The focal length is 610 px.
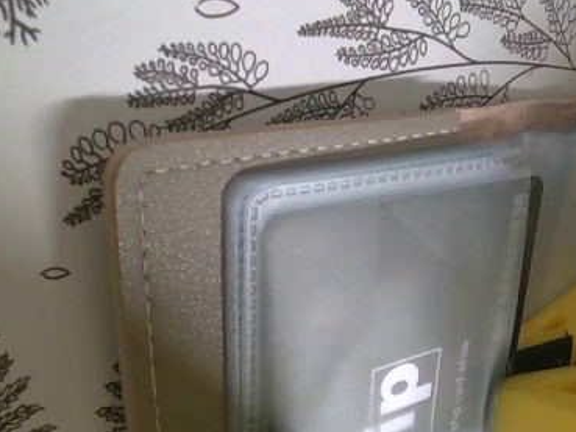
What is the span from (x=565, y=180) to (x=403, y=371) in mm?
52

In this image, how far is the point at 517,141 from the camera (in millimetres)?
109

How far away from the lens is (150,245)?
0.075 m

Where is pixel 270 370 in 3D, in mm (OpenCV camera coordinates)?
(-3, 23, 87)

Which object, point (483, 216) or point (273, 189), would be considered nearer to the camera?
point (273, 189)

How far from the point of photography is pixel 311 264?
86 millimetres

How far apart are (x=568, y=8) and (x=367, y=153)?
6.3cm

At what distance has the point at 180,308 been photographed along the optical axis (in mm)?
78

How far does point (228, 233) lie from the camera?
0.079 metres

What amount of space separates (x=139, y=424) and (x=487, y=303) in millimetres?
65

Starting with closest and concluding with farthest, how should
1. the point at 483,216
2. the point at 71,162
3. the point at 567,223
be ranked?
the point at 71,162 < the point at 483,216 < the point at 567,223

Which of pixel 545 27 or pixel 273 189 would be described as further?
pixel 545 27

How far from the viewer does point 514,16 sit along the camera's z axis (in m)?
0.115

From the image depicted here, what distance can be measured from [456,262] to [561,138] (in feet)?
0.116

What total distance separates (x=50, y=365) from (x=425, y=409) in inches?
2.57

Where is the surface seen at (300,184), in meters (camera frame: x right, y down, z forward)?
(0.002, -0.004, 0.082)

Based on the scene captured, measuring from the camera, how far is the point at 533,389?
106 mm

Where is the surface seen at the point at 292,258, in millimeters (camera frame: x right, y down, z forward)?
(1, 6, 84)

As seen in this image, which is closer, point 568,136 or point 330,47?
point 330,47

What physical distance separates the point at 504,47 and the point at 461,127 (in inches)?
0.91

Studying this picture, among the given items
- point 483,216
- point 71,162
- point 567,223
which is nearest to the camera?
point 71,162

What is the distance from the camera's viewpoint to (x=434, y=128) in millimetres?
99

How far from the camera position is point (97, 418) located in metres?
0.080
